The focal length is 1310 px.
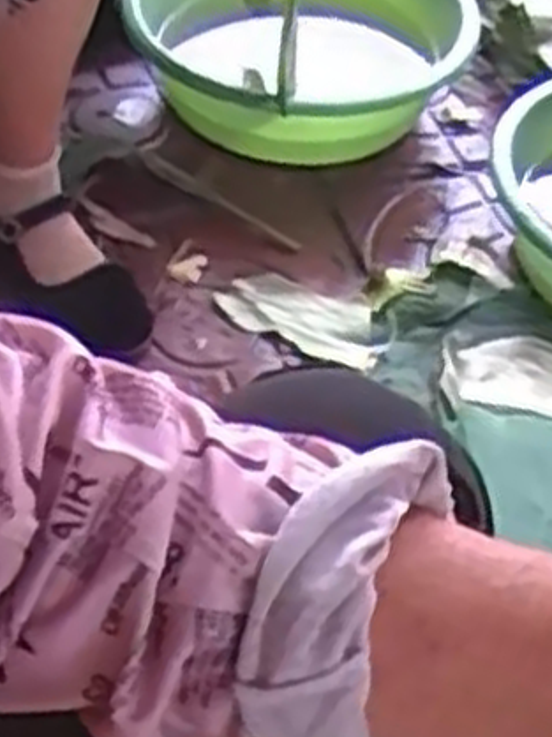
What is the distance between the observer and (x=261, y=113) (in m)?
1.209

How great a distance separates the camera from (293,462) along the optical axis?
1.270 feet

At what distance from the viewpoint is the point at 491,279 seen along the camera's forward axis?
120.2 centimetres

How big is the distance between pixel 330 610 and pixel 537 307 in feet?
2.721

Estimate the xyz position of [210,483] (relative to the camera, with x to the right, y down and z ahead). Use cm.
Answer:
(-1.9, 3.3, 37.2)

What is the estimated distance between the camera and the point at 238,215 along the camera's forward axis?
1.246m

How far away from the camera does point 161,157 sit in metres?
1.281

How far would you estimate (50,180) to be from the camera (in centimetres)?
112.9

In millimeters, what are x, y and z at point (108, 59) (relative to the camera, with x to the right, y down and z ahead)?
(-178, -327, 1409)

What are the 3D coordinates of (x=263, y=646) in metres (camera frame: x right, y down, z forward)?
(-0.003, 0.075, 0.352)

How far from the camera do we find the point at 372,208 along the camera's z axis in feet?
4.187

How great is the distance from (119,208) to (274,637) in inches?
36.66

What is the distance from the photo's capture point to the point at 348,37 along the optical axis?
1.492 meters

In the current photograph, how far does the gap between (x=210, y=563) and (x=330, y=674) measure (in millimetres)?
44

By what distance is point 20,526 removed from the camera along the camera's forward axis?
13.52 inches

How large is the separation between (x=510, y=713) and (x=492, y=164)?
0.984 m
